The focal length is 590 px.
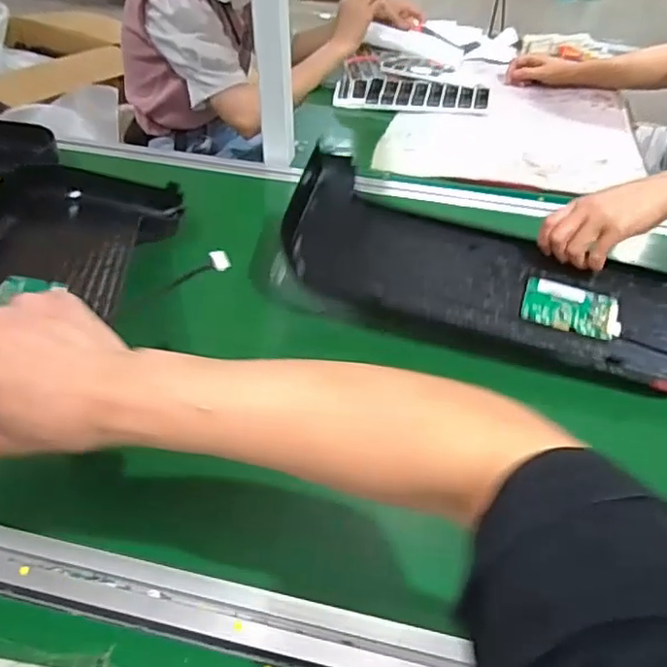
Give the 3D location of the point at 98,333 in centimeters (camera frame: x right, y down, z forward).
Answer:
(-12.6, 0.0, 32.0)

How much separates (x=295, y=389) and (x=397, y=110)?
90.5cm

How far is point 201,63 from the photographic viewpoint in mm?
1132

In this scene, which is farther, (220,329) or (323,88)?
(323,88)

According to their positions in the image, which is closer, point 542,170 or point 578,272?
point 578,272

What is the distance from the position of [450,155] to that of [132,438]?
0.777 meters

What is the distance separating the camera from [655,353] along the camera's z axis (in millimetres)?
608

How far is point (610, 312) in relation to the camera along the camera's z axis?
61.4 cm

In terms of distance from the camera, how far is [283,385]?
0.301 m

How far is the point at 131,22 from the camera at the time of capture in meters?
1.197

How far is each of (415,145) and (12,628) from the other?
847 millimetres

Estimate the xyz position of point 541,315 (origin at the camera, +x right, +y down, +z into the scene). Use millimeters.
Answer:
(222, -19, 622)

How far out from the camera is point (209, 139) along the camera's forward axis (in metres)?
1.362

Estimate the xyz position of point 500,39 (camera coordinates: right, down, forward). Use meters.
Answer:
(0.389, -0.681, 1.387)

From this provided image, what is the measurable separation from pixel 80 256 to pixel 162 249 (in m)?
0.097

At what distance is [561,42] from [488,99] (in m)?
0.393

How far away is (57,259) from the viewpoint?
0.699 metres

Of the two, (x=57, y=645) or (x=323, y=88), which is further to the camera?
(x=323, y=88)

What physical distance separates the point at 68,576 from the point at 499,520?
0.354m

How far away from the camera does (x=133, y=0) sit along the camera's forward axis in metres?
1.176

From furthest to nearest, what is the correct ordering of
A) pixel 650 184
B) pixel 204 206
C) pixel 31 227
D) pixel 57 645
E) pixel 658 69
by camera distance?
pixel 658 69
pixel 204 206
pixel 31 227
pixel 650 184
pixel 57 645

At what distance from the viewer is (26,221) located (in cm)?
66.2

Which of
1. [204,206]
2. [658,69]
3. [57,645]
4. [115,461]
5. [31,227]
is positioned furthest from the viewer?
[658,69]
